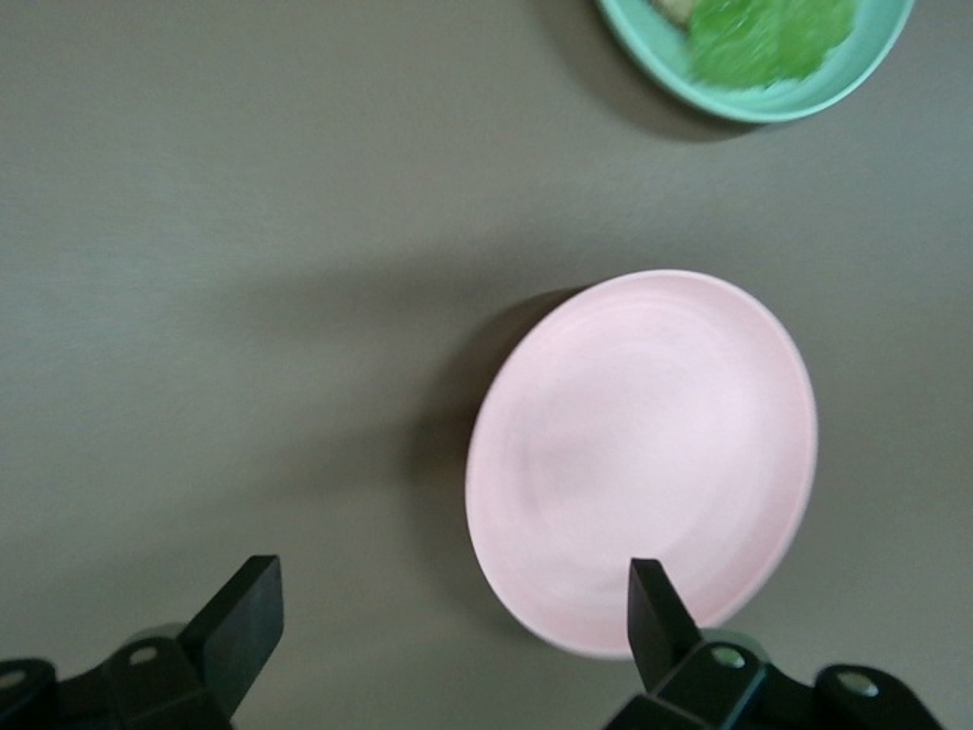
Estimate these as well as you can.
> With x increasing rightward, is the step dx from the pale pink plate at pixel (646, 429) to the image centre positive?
No.
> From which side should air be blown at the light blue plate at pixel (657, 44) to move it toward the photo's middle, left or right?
Right.
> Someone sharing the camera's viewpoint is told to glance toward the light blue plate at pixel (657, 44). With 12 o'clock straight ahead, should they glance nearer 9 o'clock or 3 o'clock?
3 o'clock.
